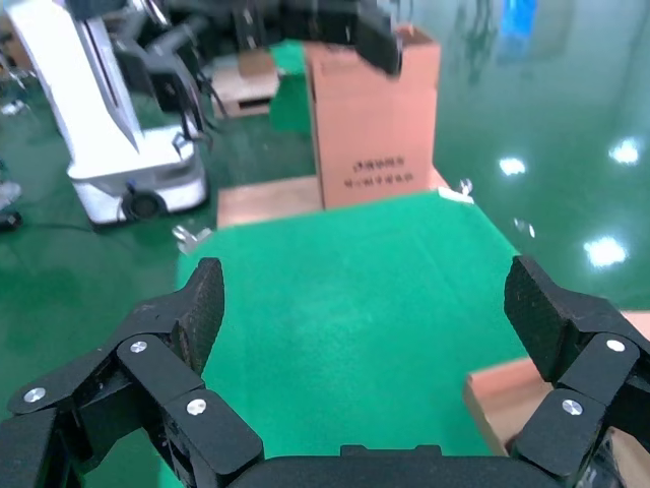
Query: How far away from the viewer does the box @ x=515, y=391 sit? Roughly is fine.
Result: about 0.5m
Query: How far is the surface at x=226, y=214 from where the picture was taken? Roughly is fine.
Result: about 2.2m
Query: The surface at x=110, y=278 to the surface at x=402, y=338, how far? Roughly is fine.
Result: about 1.7m
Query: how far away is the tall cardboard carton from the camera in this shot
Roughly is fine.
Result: about 1.5m
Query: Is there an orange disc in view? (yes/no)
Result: no
